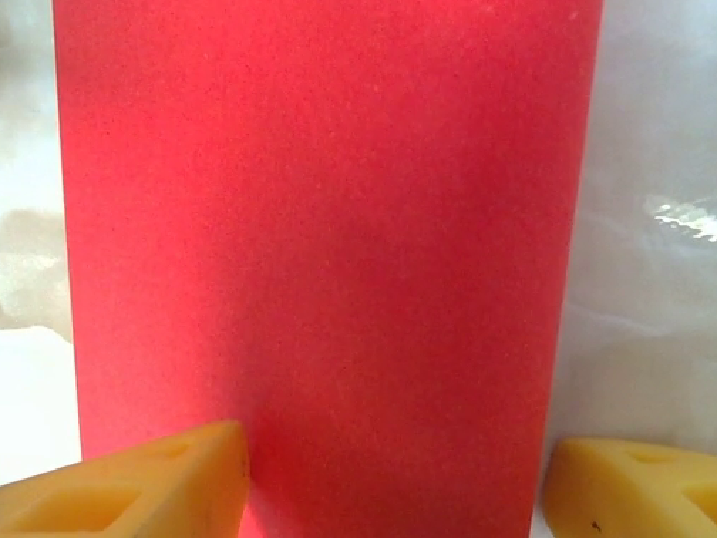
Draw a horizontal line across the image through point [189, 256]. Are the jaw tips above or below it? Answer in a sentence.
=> In the image, the jaw tips are below point [189, 256].
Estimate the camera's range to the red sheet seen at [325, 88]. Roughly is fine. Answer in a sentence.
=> Along the camera's viewing axis, the red sheet is 7 centimeters out.
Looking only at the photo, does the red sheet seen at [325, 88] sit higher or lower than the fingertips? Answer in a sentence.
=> The red sheet seen at [325, 88] is higher in the photo.
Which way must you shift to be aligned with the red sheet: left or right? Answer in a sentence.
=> In this image, the red sheet sits on the gripper's left.
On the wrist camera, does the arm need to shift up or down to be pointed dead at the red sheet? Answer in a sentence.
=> To line up on the red sheet, the camera view shows the gripper should go up.
